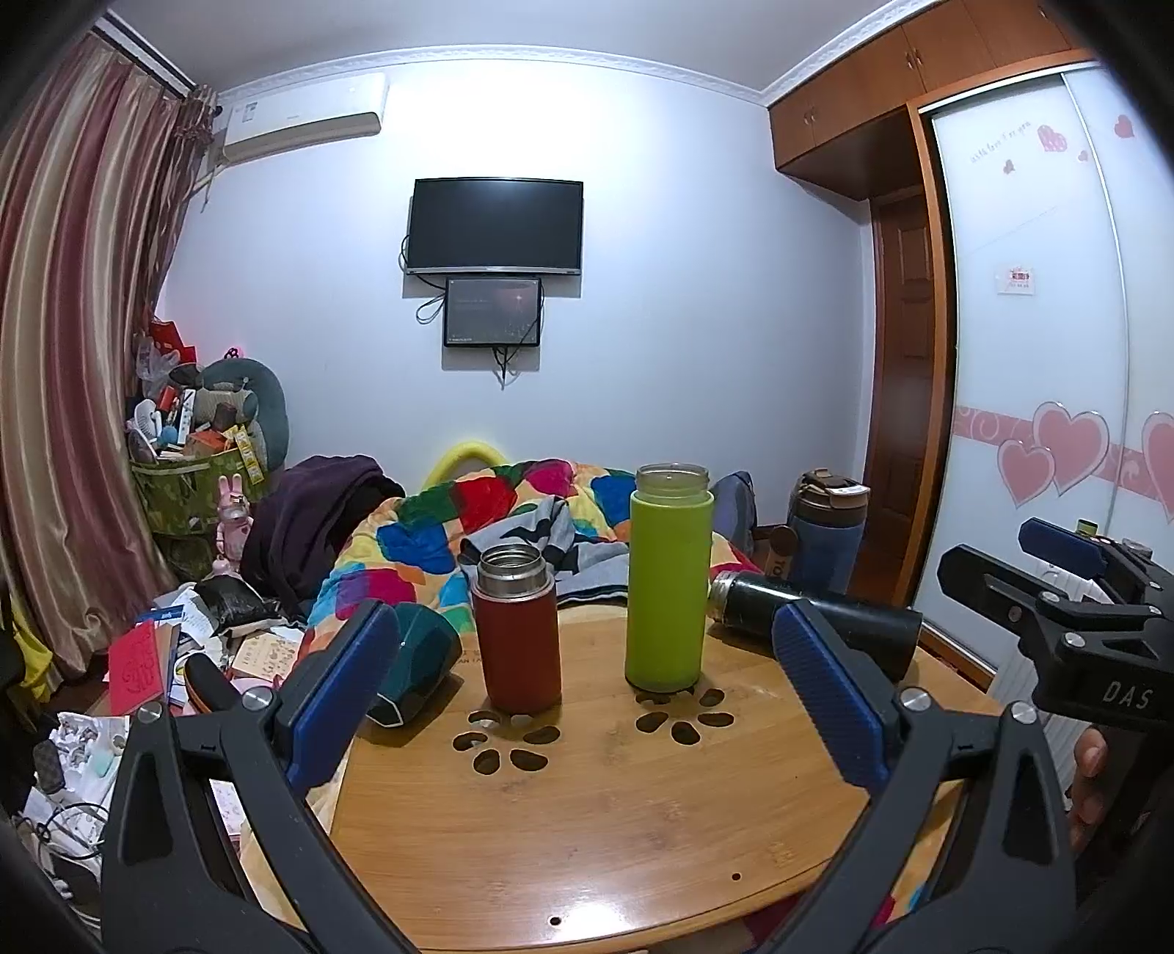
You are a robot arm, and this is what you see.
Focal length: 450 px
(1) Which of these is longer in real life, the taller green cup or the wall-mounted television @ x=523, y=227?
Solution: The wall-mounted television.
(2) with the taller green cup as reference, is the wall-mounted television up or down in the image
Solution: Up.
(3) to bring the taller green cup to the wall-mounted television, closer to camera or farther from camera?
Solution: Farther.
